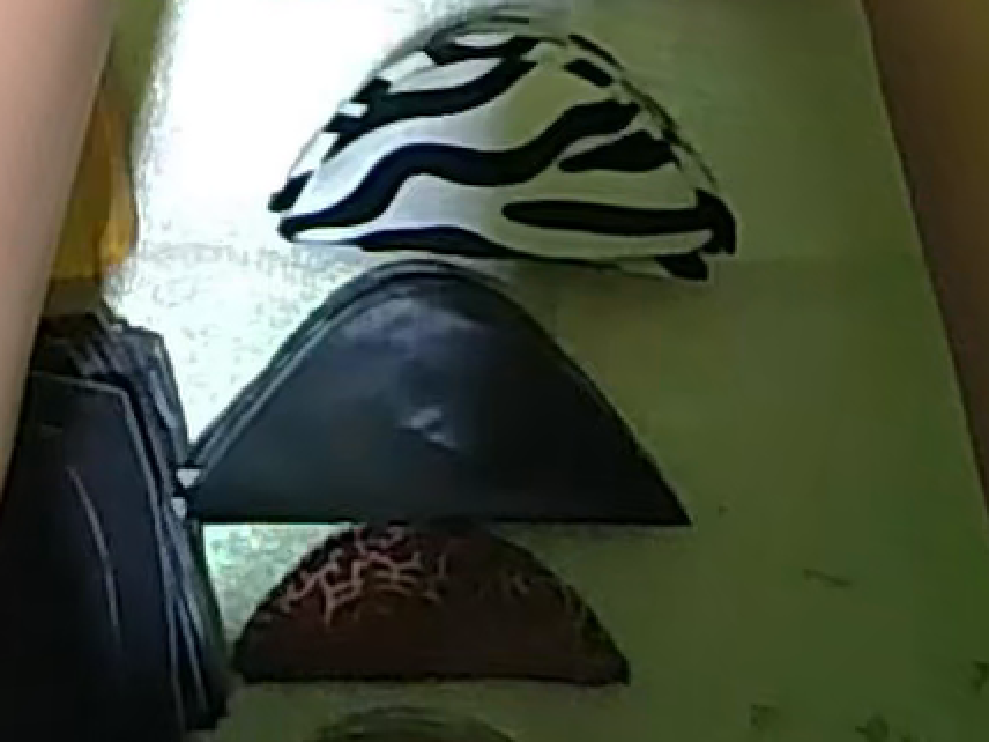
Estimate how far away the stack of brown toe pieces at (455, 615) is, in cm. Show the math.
Edge pixels: (233, 654), (625, 656)
Real span ≈ 12.4 cm
Apparent span = sqrt((625 - 233)^2 + (656 - 654)^2) = 392 px
Focal length ≈ 1640 px
Distance from the camera = focal length * real span / apparent span = 1640 * 12.4 / 392 = 51.9 cm
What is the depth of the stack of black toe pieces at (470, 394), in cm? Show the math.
Edge pixels: (187, 505), (683, 508)
Real span ≈ 15.3 cm
Apparent span = sqrt((683 - 187)^2 + (508 - 505)^2) = 496 px
Distance from the camera = focal length * real span / apparent span = 1640 * 15.3 / 496 = 50.6 cm
